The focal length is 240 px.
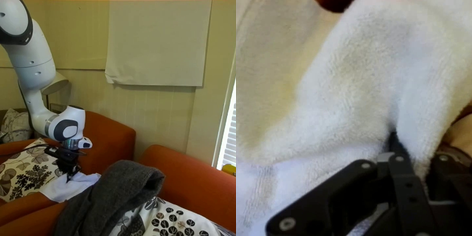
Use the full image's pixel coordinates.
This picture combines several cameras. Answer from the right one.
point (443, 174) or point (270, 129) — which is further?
point (270, 129)

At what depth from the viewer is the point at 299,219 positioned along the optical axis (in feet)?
0.284

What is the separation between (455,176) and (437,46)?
0.232 feet

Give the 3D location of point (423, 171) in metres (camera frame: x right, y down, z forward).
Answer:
(0.040, 0.031, 0.137)

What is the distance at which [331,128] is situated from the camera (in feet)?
0.463

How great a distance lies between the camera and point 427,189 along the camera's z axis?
13.2 cm

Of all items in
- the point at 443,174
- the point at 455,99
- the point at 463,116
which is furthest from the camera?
the point at 463,116

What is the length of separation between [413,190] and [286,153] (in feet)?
0.270

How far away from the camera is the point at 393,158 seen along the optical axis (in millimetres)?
129

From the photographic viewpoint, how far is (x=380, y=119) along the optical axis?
15.0cm

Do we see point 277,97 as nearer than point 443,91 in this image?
No

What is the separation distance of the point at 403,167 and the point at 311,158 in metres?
0.056

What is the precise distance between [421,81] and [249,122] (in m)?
0.103

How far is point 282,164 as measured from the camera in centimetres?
14.8

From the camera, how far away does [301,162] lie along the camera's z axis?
0.146 metres

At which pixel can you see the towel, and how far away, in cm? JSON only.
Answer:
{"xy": [351, 108], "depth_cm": 14.1}

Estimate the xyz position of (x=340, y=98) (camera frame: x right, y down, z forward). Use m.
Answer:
(-0.008, -0.011, 0.142)

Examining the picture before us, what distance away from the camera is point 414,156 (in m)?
0.136
